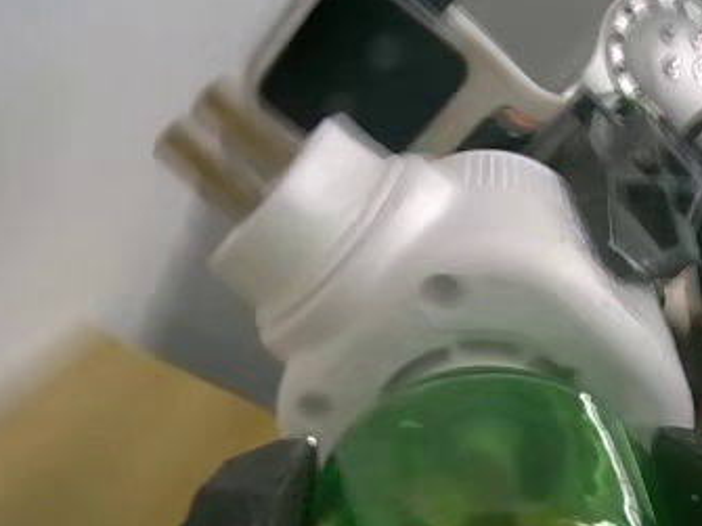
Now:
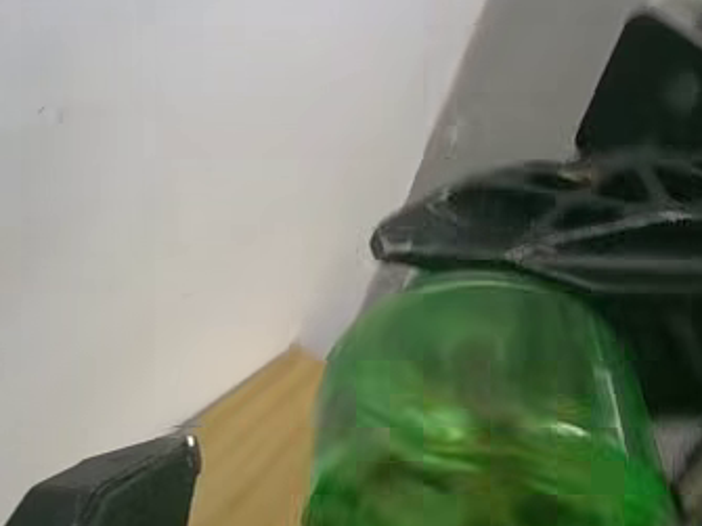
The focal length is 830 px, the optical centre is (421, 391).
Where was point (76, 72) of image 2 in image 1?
out of view
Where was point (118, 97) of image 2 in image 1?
out of view
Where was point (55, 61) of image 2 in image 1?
out of view
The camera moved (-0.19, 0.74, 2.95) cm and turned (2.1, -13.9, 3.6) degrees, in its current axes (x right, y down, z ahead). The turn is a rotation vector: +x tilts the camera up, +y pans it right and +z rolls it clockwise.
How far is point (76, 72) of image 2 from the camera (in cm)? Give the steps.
Same point in image 1: out of view, so can't triangulate
Depth by eye ≈ 27.2 cm
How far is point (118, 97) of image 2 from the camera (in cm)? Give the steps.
Same point in image 1: out of view, so can't triangulate
Depth by eye ≈ 29.5 cm
